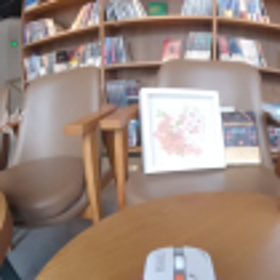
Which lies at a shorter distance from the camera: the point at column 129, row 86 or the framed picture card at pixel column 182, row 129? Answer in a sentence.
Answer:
The framed picture card at pixel column 182, row 129 is in front.
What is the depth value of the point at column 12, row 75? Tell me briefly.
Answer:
Depth: 512.4 cm.
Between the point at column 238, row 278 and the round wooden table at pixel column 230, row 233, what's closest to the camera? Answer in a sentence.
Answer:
The closer one is the point at column 238, row 278.
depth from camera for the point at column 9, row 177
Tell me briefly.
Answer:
Around 88.4 cm.
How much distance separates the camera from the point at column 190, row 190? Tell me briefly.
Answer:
Roughly 65.0 cm.
